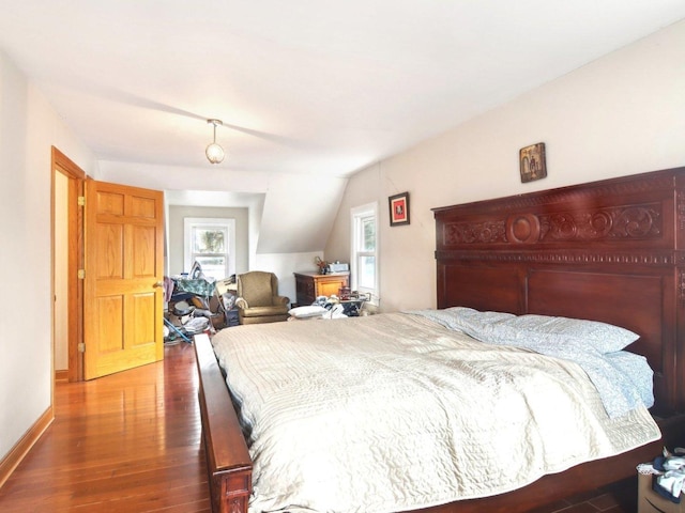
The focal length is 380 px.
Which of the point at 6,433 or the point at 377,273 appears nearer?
the point at 6,433

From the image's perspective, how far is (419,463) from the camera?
1310 mm

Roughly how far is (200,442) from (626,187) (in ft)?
9.72

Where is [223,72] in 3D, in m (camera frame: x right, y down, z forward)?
(-0.75, -1.16, 2.37)

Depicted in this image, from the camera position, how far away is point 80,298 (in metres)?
3.79

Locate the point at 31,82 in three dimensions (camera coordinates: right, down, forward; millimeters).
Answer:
(-2048, -1146, 2494)

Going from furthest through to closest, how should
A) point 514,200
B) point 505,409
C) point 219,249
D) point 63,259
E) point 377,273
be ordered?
point 219,249, point 377,273, point 63,259, point 514,200, point 505,409

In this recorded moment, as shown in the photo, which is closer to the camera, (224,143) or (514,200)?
(514,200)

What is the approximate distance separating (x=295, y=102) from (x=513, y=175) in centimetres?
175

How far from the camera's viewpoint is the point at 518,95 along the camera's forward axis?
279 cm

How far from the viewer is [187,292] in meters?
5.77

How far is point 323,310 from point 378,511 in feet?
11.3

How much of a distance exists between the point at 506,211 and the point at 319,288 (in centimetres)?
333

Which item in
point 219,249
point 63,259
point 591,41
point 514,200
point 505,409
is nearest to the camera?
point 505,409

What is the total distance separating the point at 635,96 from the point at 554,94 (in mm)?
533

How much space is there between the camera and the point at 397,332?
2.56 metres

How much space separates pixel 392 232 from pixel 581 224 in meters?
2.36

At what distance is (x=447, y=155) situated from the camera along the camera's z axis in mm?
3566

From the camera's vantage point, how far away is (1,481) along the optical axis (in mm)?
2049

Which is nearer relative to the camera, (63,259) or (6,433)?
(6,433)

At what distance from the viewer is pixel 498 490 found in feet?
4.51

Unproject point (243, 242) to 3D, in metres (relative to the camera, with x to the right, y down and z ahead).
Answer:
(-1.91, -0.28, 7.32)

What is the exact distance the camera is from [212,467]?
3.76ft
